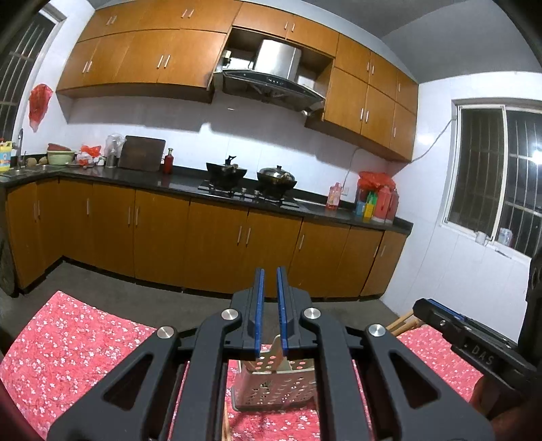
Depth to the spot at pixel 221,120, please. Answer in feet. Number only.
5.4
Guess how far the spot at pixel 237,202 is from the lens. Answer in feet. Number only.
4.3
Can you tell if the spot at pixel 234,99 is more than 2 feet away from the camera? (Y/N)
Y
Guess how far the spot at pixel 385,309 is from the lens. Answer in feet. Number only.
5.7
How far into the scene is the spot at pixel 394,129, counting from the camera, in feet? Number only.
5.4
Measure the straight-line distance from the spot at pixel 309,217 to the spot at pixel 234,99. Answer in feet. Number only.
4.0
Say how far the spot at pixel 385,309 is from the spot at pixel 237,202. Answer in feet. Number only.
5.7
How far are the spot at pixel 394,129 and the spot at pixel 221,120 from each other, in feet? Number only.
5.4
